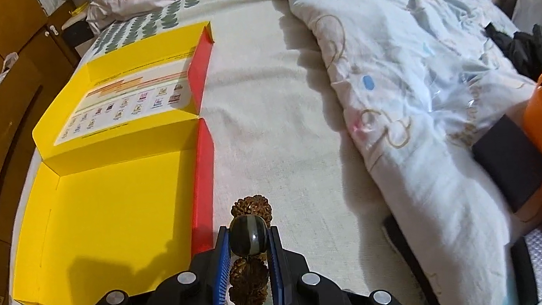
<question>Relative to the open yellow box located at column 110, row 219, which way is the dark striped bead in the photo: right or left?
1. right
2. left</question>
<answer>1</answer>
<question>Against the open yellow box located at column 110, row 219, is the dark striped bead farther from or nearer to the camera? Select farther or closer.
1. closer
2. farther</question>
<answer>1</answer>
<question>Is a gripper opening of 3 centimetres too small to fit around the dark striped bead?
1. No
2. Yes</question>
<answer>1</answer>
